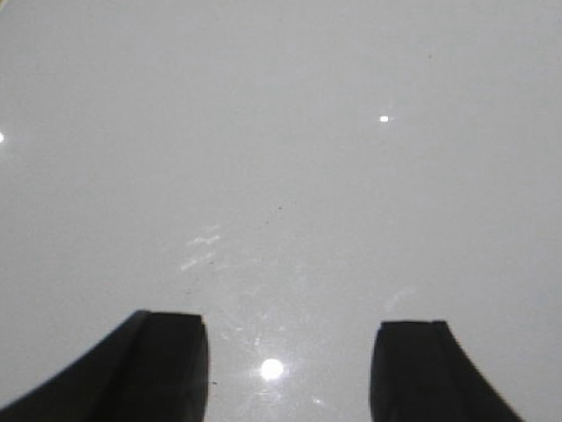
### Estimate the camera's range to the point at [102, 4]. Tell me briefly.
The depth is 71.4 centimetres.

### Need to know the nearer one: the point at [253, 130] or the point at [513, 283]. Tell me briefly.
The point at [513, 283] is nearer.

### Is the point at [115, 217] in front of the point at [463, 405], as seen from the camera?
no

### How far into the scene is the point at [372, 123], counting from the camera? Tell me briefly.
Estimated at 53.1 centimetres.

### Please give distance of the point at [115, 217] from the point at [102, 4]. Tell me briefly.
Straight line: 35.7 centimetres.

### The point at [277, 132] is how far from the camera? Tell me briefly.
Estimated at 52.9 centimetres.

